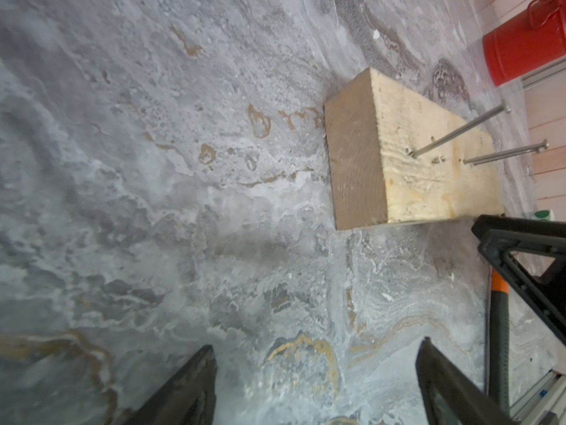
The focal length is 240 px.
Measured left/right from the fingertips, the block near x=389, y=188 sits 0.039 m to the right.
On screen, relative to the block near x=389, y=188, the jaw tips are lower.
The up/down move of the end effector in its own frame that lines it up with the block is 0.044 m up.
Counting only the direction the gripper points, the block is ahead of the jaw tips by 0.056 m.
